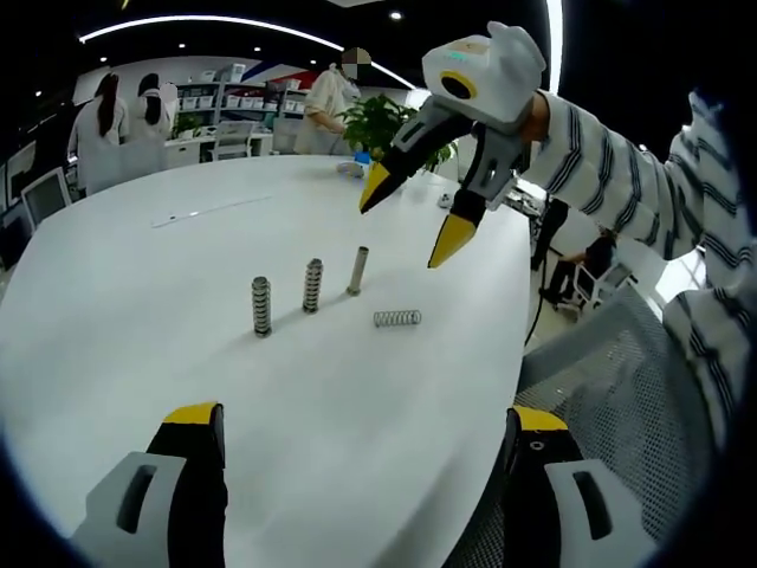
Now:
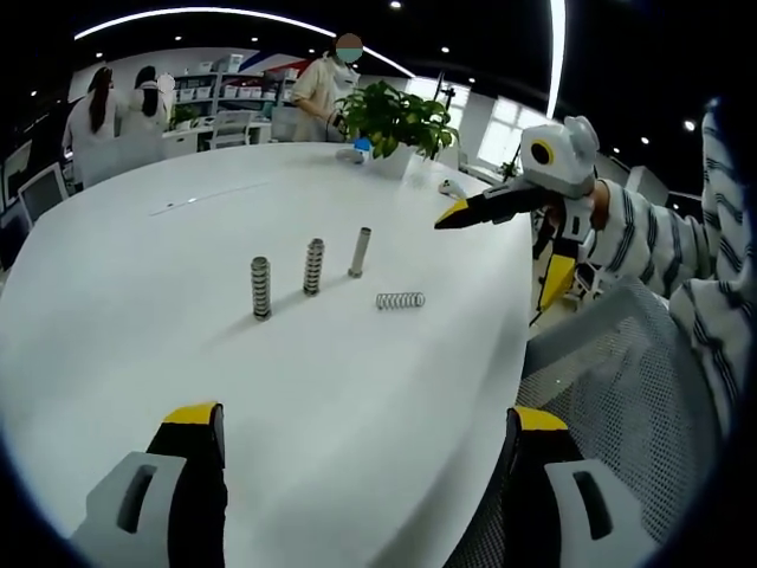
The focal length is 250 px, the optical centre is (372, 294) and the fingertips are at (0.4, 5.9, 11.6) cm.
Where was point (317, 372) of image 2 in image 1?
[316, 388]
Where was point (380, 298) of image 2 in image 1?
[377, 316]
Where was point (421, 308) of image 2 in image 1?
[417, 325]
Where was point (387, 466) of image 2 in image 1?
[384, 476]
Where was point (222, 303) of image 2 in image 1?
[223, 318]
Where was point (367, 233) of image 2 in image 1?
[364, 252]
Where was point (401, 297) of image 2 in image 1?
[398, 315]
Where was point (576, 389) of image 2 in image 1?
[570, 404]
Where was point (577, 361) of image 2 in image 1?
[575, 372]
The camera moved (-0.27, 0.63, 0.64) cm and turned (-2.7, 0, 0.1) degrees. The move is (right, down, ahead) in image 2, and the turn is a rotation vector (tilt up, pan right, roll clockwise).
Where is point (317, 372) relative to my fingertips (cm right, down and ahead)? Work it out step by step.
Same point in image 1: (316, 388)
Lens distortion: small
Without the rotation = (316, 388) rotated by (2.7, 0, -0.1) degrees = (317, 375)
Parallax in y = 375 - 372 = 3 px, too small to triangulate
Depth ~ 18.2 cm
Right of the camera ~ -4.2 cm
Down from the camera ~ 5.9 cm
From the fingertips = (right, down, depth) - fingertips = (-4.2, 5.9, 18.2) - (0.4, 5.9, 11.6) = (-4.6, 0.0, 6.6) cm
Between the fingers? no
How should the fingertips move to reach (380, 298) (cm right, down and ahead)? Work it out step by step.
Same point in image 1: (377, 316)
Lens distortion: small
Without the rotation = (377, 316) rotated by (2.7, 0, -0.1) degrees = (377, 304)
Parallax in y = 304 - 298 = 6 px, too small to triangulate
Depth ~ 25.9 cm
Right of the camera = (x - centre x) * depth / focal length = (380 - 372) * 25.9 / 250 = 0.8 cm
Down from the camera = (y - centre y) * depth / focal length = (298 - 294) * 25.9 / 250 = 0.4 cm
From the fingertips = (right, down, depth) - fingertips = (0.8, 0.4, 25.9) - (0.4, 5.9, 11.6) = (0.4, -5.5, 14.3) cm
Between the fingers? no
